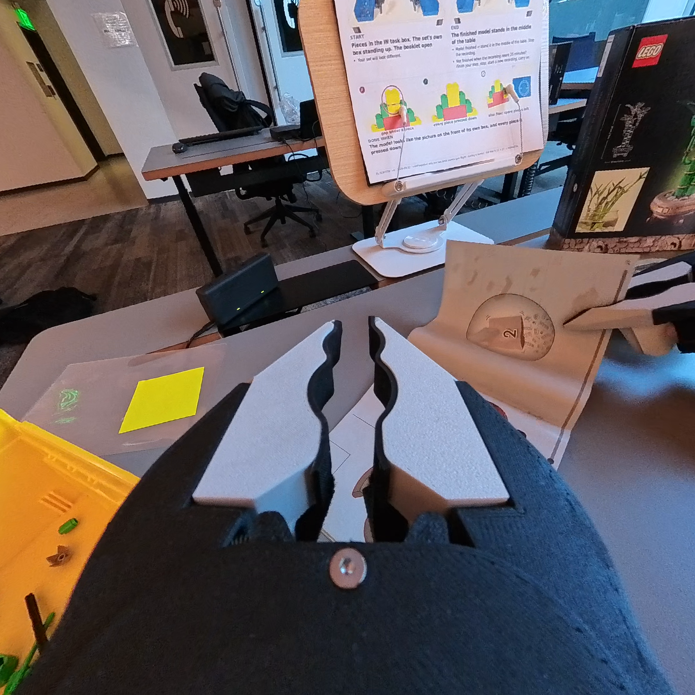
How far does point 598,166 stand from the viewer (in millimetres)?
420

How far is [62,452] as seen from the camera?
8.22 inches

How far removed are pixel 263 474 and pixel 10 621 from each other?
11.90 inches

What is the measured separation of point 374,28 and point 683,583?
0.570 metres

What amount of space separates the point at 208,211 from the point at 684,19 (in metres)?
3.778

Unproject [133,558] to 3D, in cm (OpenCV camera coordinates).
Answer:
(-3.8, 3.7, 5.6)

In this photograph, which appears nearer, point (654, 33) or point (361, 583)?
point (361, 583)

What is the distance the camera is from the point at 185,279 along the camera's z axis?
2254 millimetres

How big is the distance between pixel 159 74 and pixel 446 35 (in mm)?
4247

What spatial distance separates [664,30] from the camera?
0.334 metres

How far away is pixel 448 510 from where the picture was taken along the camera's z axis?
0.062 metres

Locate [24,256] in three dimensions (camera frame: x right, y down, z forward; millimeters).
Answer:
(-2954, -835, 2991)

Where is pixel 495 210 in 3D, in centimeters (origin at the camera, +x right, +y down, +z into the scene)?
(32.7, -29.9, 67.6)

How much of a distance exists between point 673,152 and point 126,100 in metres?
4.552

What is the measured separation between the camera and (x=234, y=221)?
3.092 metres

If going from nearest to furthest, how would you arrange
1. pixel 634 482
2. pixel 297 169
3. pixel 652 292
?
pixel 634 482, pixel 652 292, pixel 297 169

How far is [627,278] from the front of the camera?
0.849 ft

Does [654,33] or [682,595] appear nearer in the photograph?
[682,595]

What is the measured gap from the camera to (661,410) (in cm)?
27.3

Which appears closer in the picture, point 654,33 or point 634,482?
point 634,482

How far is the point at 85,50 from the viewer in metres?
3.022

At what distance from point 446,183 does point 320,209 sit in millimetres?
2891

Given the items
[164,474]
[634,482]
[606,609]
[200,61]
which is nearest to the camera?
[606,609]
